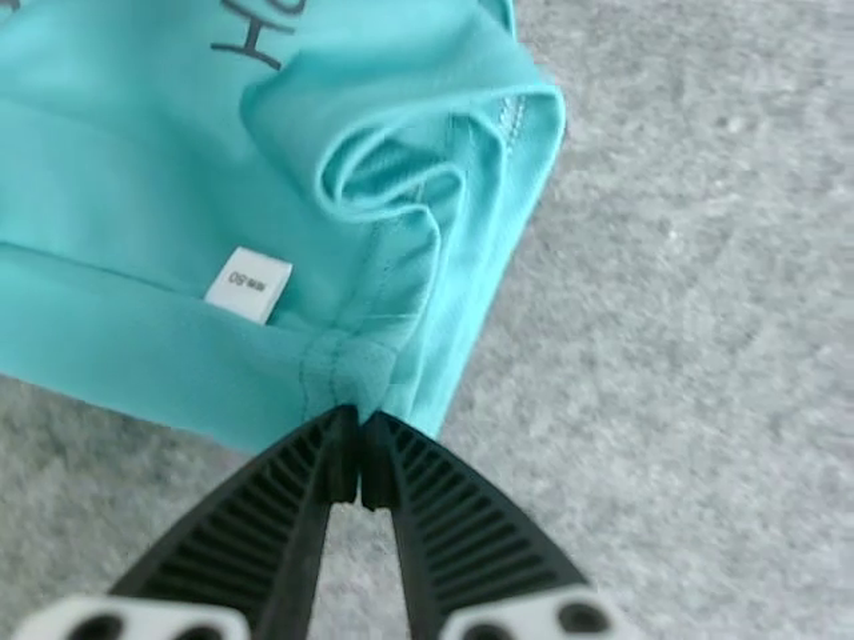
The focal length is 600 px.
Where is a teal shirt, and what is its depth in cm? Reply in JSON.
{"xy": [191, 94], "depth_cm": 15.6}
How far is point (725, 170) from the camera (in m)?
0.17
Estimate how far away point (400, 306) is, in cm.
14.8
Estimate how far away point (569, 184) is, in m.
0.18
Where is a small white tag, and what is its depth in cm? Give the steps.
Location: (247, 287)
Endpoints: (235, 312), (261, 255)
Span in the image = sqrt((261 - 235)**2 + (312 - 255)**2) = 63 px
Real span ~ 1.6 cm
Distance from the camera = focal length * real span / span in the image = 600 * 1.6 / 63 = 15.2 cm
